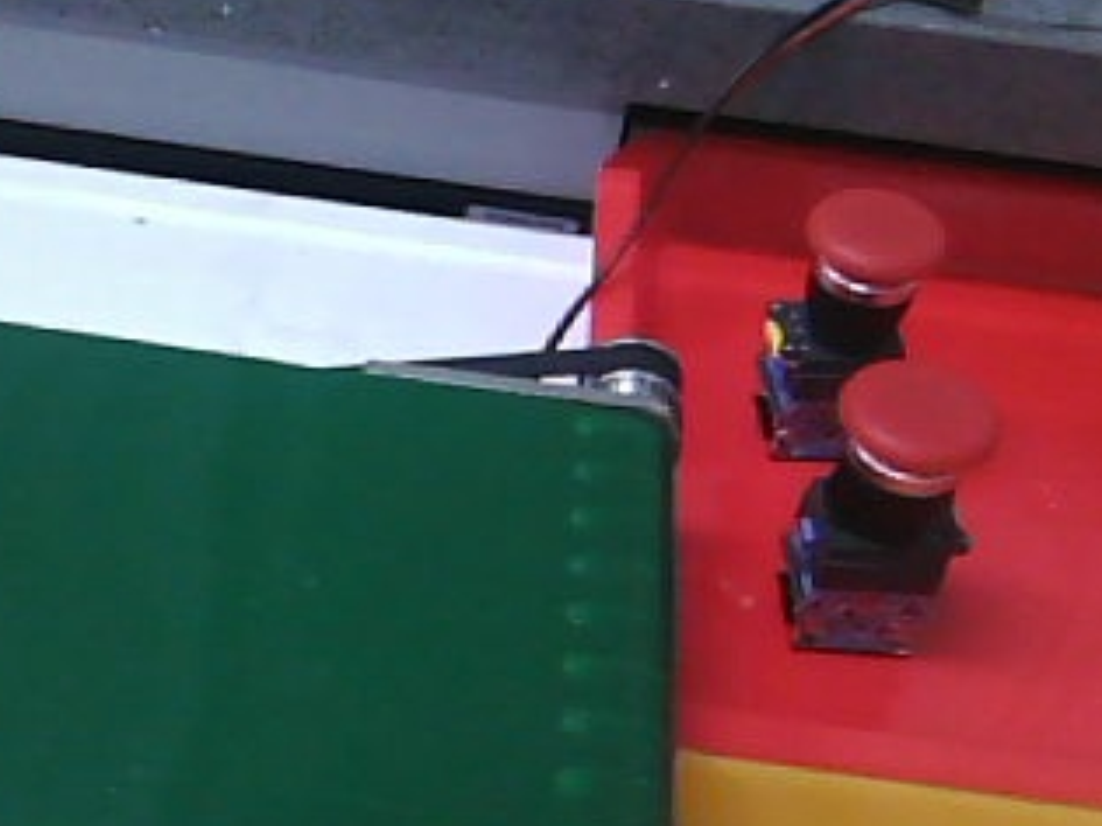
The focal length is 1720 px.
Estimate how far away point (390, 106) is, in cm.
56.5
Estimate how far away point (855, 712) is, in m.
0.446
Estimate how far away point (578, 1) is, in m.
0.517
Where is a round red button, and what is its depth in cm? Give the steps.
Location: (865, 232)
Opposite edges: (806, 238), (942, 238)
Span in pixels = 942 - 806 = 136 px
True span ≈ 3.6 cm
Distance = focal length · true span / span in pixels = 1720 · 3.6 / 136 = 45.5 cm
